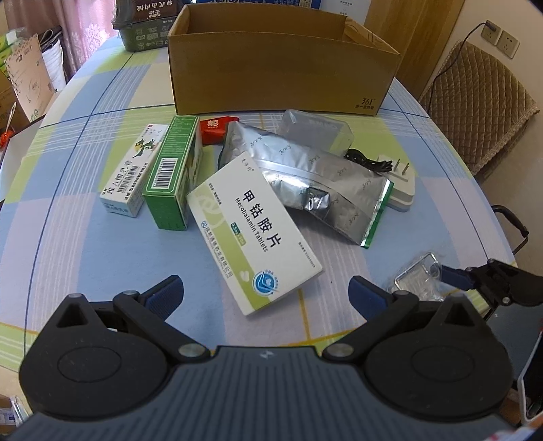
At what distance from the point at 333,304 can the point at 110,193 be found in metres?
0.244

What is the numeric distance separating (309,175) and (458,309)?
0.594 feet

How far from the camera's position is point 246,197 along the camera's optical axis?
204 mm

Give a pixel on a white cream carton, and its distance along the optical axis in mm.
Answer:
(132, 170), 242 mm

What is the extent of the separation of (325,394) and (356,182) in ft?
0.747

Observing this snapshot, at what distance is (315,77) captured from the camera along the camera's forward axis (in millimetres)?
316

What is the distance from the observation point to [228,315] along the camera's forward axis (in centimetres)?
20.3

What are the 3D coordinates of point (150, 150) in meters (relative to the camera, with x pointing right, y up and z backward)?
(-0.133, 0.075, -0.260)

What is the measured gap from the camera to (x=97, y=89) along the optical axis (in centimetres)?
36.8

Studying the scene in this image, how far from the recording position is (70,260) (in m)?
0.204

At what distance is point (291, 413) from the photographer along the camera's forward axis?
0.040m

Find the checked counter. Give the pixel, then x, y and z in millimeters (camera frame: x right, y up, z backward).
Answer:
(85, 255), at (-188, -40, -211)

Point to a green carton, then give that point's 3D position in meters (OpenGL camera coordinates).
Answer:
(171, 176), at (-0.082, 0.035, -0.206)

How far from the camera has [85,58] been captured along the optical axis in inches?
41.15

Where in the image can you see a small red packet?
[217, 127]

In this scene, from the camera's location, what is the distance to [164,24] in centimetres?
41.3

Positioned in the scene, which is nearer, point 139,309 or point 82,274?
point 139,309

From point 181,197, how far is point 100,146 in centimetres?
20.0

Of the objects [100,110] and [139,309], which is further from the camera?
[100,110]

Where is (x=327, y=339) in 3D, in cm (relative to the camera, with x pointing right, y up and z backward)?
(5.3, -10.8, -19.9)

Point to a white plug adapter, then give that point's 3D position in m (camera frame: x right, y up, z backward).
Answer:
(401,183), at (0.163, 0.040, -0.274)

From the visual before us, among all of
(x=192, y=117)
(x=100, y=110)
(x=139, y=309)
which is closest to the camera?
(x=139, y=309)

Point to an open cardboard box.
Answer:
(281, 74)
